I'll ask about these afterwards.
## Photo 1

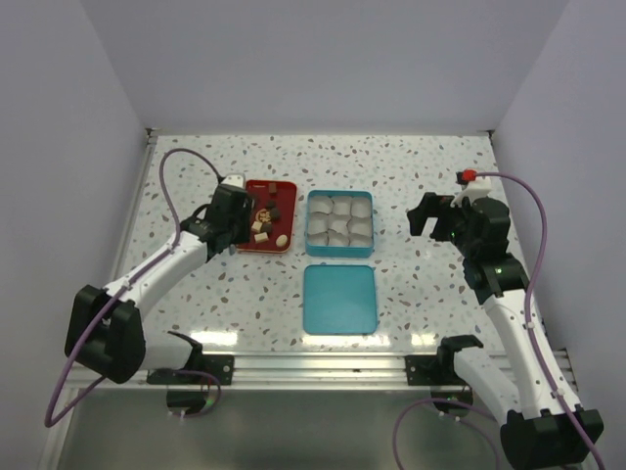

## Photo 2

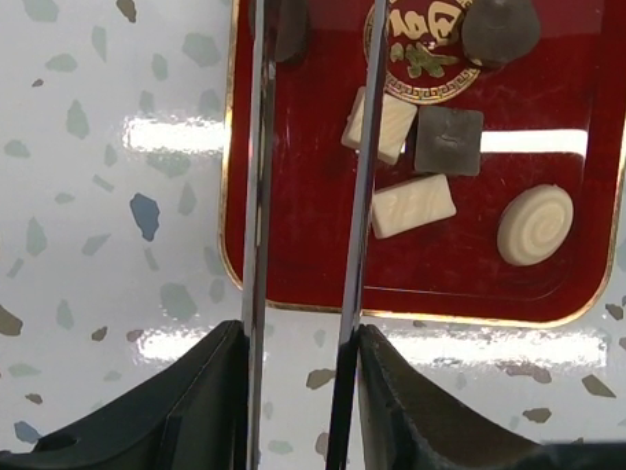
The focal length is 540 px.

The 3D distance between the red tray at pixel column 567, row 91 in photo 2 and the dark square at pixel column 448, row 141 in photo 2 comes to 6.5 centimetres.
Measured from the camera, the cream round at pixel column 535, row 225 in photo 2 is 22.5 centimetres away.
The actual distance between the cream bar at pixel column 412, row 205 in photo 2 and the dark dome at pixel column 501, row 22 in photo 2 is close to 8.2 centimetres.
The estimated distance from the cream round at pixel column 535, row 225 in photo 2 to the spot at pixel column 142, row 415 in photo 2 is 19.0 centimetres.
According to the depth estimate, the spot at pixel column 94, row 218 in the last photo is 24.6 centimetres from the camera.
